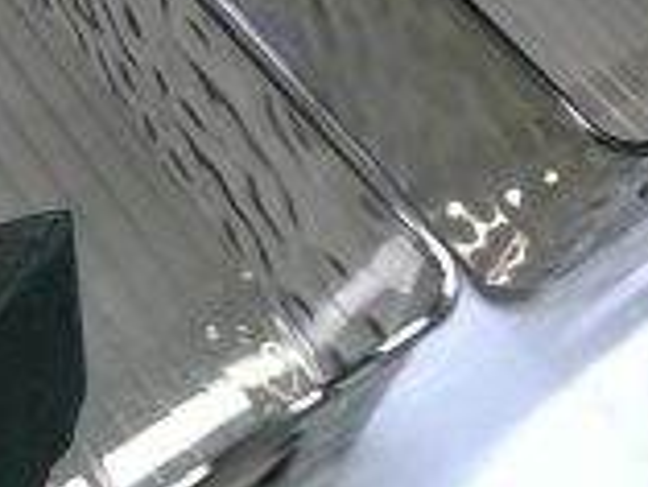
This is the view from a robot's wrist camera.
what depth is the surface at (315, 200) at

18.5 centimeters.

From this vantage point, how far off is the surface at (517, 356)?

23.9 centimeters.

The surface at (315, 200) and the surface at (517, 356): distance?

8.5 centimeters.

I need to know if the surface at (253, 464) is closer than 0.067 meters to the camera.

No.

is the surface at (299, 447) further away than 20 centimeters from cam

No.

